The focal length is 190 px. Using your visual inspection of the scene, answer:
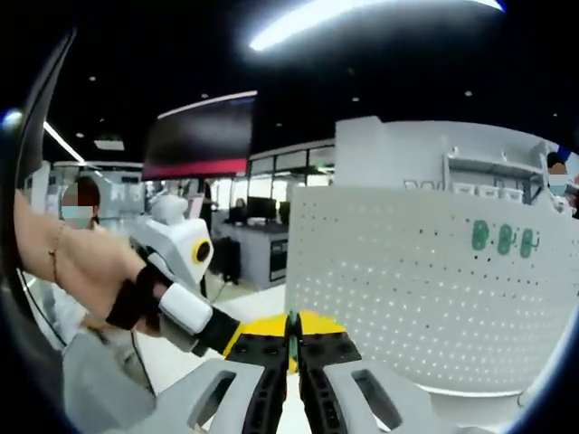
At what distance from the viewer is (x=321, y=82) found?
2004 millimetres

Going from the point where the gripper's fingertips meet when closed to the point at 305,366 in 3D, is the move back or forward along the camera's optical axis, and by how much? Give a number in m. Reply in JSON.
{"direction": "back", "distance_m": 0.073}

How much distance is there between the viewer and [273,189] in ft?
15.39

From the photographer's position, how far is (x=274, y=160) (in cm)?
467.2

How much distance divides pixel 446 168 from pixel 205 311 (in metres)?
2.27

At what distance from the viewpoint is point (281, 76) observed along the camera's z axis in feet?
6.43

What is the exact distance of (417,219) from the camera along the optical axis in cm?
25.1

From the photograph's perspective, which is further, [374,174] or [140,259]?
[374,174]

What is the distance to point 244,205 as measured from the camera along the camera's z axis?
2990 mm

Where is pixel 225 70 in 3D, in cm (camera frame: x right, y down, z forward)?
(-84.7, -194.2, 173.0)

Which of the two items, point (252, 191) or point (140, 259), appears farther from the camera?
point (252, 191)

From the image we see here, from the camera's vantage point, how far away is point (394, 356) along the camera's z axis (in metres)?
0.26

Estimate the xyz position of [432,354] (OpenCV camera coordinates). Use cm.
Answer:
(24.8, 23.3, 20.9)

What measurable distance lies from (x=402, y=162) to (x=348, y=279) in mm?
2649

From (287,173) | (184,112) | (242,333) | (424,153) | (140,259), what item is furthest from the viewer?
(287,173)

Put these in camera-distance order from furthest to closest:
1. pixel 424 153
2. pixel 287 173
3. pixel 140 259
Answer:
1. pixel 287 173
2. pixel 424 153
3. pixel 140 259

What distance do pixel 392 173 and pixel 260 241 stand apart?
2088 millimetres

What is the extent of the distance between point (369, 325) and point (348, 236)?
17.6 centimetres

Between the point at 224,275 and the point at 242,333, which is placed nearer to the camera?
the point at 242,333

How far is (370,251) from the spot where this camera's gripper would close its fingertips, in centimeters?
21.5

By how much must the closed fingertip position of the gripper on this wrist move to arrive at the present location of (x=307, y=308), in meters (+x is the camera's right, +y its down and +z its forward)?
(0.020, 0.135, 0.270)

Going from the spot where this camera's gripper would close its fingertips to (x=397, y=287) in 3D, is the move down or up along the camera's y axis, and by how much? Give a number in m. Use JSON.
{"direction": "down", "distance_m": 0.051}

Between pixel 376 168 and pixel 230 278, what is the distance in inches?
104.44

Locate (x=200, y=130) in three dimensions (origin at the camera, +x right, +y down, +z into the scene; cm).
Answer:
(-37.1, -37.4, 64.0)

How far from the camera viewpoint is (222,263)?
8.399 ft

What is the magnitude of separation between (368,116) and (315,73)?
115.7 cm

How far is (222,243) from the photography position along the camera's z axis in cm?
257.3
